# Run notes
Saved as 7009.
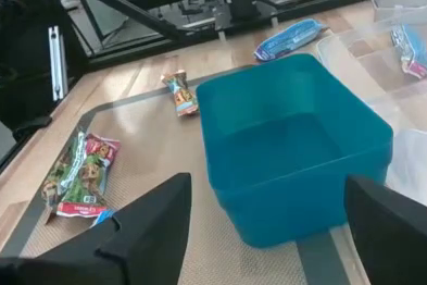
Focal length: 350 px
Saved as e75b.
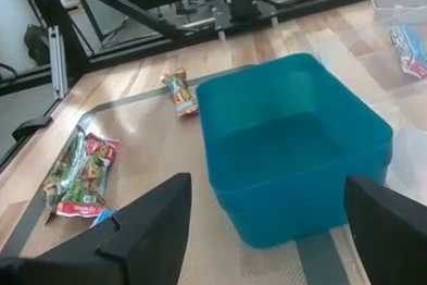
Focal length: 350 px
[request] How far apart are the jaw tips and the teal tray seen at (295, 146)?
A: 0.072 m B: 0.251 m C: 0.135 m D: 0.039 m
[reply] B: 0.251 m
